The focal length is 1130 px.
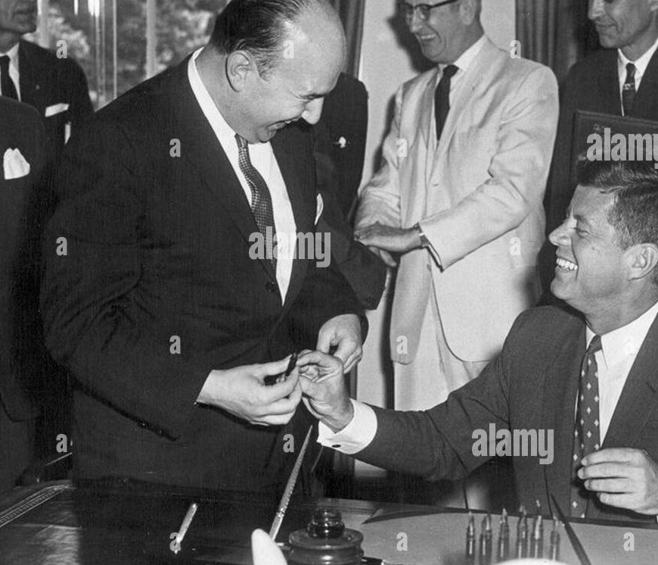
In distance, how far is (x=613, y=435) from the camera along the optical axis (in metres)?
2.43

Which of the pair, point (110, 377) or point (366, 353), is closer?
point (110, 377)

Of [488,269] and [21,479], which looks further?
[488,269]

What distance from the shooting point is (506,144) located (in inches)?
163

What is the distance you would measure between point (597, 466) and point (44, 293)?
116cm

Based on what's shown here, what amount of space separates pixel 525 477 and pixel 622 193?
68cm

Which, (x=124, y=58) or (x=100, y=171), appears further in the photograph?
(x=124, y=58)

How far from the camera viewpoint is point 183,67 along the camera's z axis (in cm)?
249

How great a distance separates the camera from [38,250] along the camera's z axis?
163 inches

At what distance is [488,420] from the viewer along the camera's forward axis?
2.61 meters

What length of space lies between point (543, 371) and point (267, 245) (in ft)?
2.27

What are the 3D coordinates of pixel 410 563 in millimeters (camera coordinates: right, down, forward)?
(131, 451, 1827)

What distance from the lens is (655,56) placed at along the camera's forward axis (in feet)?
13.4

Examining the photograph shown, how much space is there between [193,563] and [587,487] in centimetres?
81

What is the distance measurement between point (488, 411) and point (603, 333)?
316 millimetres

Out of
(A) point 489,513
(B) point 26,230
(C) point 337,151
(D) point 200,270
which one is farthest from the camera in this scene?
(C) point 337,151

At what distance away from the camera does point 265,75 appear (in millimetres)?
2325

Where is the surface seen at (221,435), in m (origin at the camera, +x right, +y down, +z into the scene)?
(-0.23, 0.33, 2.47)

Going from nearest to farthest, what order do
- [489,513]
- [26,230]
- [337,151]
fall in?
[489,513] < [26,230] < [337,151]

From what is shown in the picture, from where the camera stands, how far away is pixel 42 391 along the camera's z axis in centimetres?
418

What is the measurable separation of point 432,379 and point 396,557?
2542mm

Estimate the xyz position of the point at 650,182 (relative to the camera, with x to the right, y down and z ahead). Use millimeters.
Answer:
(732, -227, 2607)

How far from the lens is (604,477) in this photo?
7.07 feet
